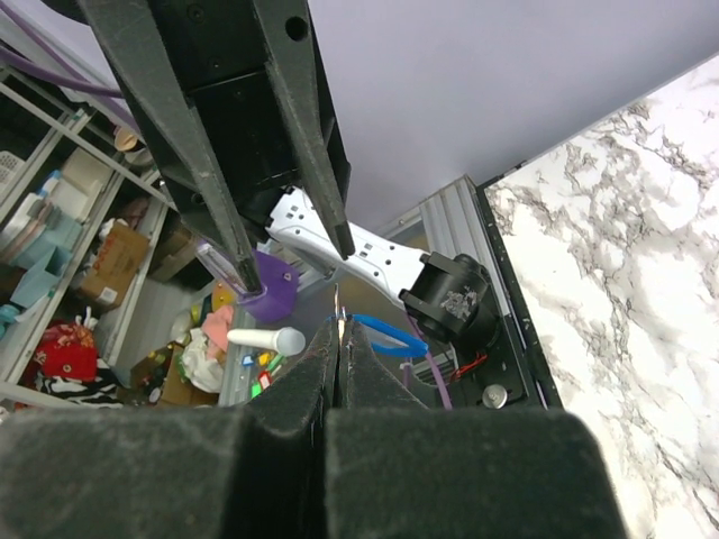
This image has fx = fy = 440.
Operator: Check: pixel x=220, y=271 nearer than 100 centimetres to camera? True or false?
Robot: True.
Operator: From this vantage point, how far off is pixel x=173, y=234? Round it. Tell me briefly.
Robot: 260 centimetres.
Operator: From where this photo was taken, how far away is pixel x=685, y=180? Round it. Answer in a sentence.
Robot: I'd say 50 centimetres.
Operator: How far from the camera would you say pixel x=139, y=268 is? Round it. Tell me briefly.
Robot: Roughly 223 centimetres.
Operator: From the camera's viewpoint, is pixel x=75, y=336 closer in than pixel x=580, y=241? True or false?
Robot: False.
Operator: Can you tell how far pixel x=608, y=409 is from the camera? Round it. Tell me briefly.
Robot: About 43 centimetres.
